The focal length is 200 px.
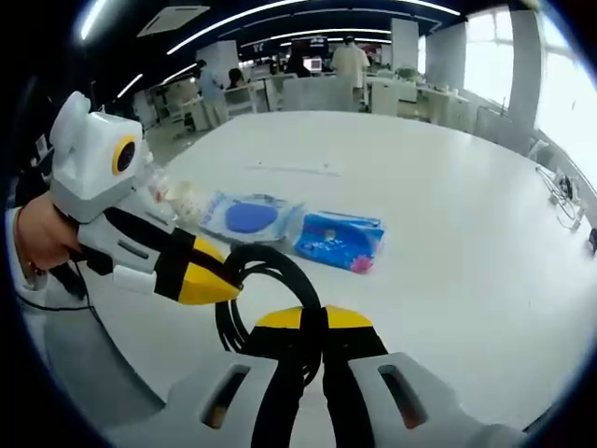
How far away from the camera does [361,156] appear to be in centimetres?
53.3

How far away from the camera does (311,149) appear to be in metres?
0.582

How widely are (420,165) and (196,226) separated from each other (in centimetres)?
59.5

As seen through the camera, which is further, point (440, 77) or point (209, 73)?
point (440, 77)

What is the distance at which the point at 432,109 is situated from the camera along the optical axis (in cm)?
277.5

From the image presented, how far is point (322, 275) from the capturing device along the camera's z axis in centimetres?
28.3

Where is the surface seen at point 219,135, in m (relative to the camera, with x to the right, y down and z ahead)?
(-0.434, -0.395, 0.825)

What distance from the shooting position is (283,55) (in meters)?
2.737

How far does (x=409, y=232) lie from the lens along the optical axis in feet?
1.063

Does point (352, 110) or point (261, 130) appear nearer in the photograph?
point (261, 130)

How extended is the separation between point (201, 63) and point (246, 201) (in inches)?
210.53

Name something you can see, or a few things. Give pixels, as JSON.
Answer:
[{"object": "cable", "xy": [284, 264]}]

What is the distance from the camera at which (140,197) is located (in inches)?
20.37

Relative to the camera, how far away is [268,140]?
68.0 centimetres

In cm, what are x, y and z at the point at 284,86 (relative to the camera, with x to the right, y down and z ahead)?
(-16.3, -84.0, 105.7)

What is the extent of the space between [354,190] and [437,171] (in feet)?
0.895

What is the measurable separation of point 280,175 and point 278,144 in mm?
211

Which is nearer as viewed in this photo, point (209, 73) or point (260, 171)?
point (260, 171)
